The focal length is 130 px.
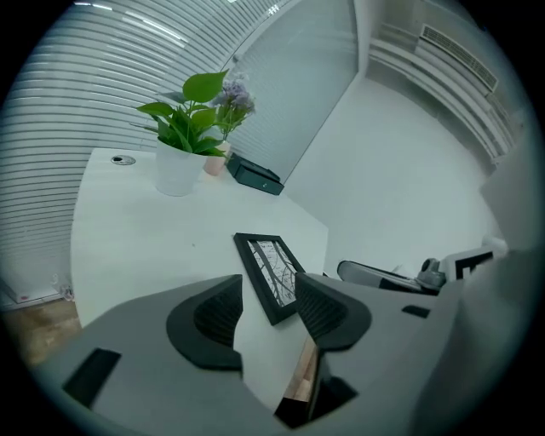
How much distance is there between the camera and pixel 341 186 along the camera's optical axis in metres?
1.17

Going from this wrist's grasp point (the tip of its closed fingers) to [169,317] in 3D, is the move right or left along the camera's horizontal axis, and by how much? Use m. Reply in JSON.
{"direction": "left", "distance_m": 0.058}

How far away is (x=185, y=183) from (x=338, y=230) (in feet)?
4.57

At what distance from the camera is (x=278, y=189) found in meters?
0.60

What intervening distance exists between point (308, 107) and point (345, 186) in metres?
0.80

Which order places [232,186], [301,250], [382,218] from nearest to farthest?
[301,250] → [232,186] → [382,218]

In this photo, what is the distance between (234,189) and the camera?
0.41 metres

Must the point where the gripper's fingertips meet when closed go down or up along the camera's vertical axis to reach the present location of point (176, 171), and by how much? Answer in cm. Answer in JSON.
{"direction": "up", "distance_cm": 13.0}

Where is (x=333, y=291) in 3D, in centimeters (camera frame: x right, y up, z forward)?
(4.2, -5.1, 7.4)

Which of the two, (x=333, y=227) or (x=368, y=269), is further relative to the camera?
(x=333, y=227)

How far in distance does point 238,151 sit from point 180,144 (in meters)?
0.50

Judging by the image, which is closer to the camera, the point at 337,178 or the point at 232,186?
the point at 232,186

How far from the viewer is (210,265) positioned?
15.4cm

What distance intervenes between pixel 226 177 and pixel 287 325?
0.47 meters

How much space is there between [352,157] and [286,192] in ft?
2.54

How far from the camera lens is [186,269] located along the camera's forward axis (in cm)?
12.9

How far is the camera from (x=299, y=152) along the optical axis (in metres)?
1.13

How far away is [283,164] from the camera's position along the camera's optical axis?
1.08m

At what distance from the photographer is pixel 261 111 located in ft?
1.77

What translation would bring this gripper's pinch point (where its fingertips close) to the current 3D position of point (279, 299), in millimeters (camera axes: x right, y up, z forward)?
(4, -60, 44)

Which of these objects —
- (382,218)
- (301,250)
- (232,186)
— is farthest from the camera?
(382,218)

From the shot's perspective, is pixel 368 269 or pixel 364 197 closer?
pixel 368 269

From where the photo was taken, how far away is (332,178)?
118.9cm

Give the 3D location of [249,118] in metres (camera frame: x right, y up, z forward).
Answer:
(-0.102, 0.466, 0.529)

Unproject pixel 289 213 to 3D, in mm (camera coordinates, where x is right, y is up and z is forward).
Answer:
(71, 8, 503)

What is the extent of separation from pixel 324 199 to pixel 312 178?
9.86 inches

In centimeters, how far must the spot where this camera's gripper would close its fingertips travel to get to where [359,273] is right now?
9.4
